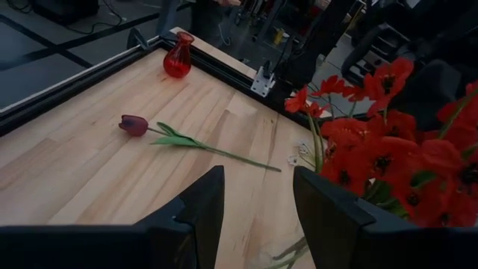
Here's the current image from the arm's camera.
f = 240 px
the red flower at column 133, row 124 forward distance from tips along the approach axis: 12.1 inches
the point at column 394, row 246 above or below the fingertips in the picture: below
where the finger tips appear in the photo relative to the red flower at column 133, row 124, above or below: below
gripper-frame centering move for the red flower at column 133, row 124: 7.8 inches left, 2.7 inches down
